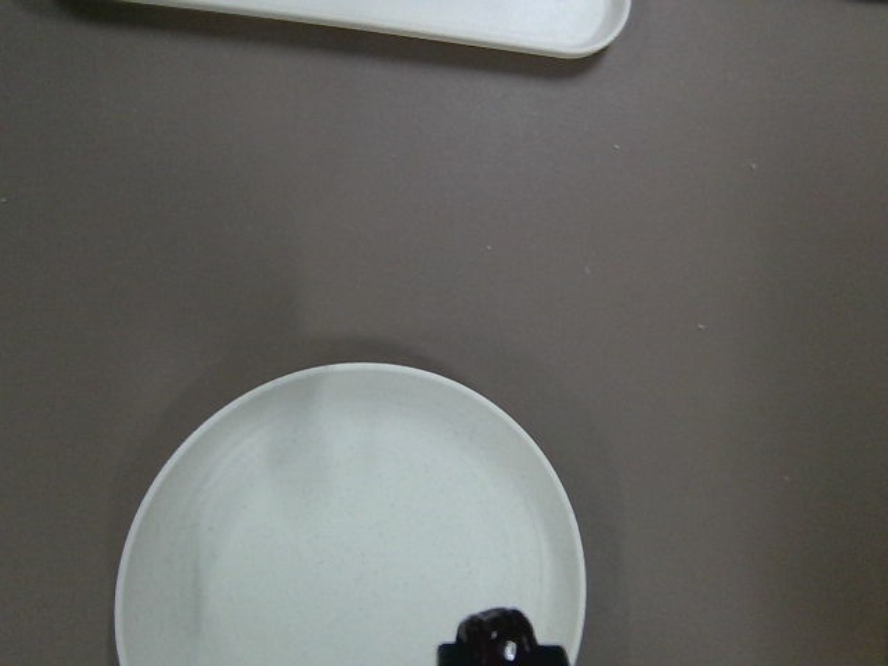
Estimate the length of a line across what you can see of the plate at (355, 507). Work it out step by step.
Actual span ≈ 18.4 cm
Edge pixels: (136, 514), (572, 514)
Span in pixels = 572 - 136 = 436 px
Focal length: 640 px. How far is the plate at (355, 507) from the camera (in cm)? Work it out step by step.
Distance from the camera = focal length · actual span / span in pixels = 640 · 18.4 / 436 = 27.0 cm
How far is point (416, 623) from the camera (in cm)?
29.4
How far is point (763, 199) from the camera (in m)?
0.345
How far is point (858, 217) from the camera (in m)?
0.354
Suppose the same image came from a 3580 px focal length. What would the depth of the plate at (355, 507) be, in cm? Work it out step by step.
Distance from the camera = focal length · actual span / span in pixels = 3580 · 18.4 / 436 = 151.1 cm
